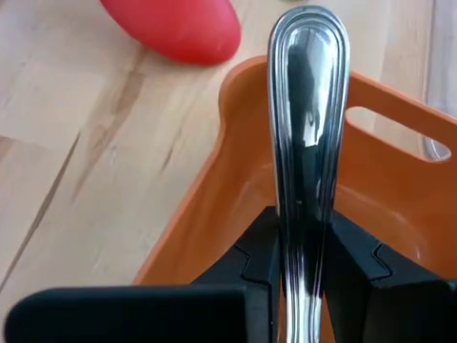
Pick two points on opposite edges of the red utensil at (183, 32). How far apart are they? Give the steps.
True size ≈ 7.2 cm
Edges: (128, 32), (240, 32)
Size in pixels = 240 − 128 = 112 px
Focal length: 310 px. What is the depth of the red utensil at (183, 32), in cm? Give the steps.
Depth = focal length × true size / size in pixels = 310 × 7.2 / 112 = 19.9 cm
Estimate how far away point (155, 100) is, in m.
0.197
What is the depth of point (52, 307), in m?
0.034
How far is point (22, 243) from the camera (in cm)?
16.3
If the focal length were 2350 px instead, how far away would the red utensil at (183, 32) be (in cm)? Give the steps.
Depth = focal length × true size / size in pixels = 2350 × 7.2 / 112 = 151.1 cm
